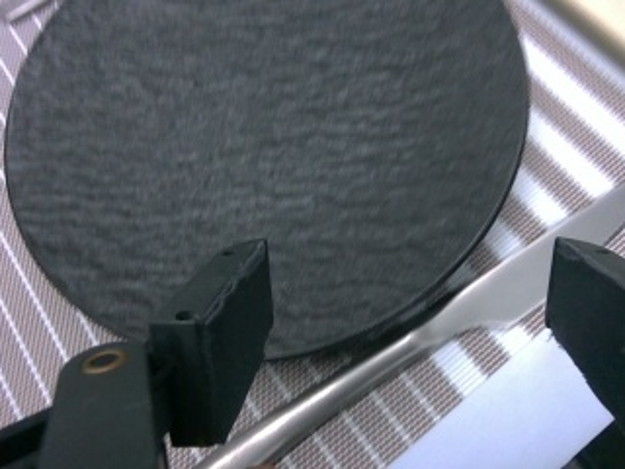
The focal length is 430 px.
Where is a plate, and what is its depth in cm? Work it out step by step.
Location: (266, 147)
Endpoints: (8, 179), (512, 179)
Apparent span = 512 - 8 = 504 px
Physical span ~ 19.8 cm
Depth = focal length * physical span / apparent span = 430 * 19.8 / 504 = 16.9 cm
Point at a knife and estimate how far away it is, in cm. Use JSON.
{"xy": [471, 301], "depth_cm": 16.8}
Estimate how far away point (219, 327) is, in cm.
7.1
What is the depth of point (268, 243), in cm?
16.6
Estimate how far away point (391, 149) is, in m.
0.171
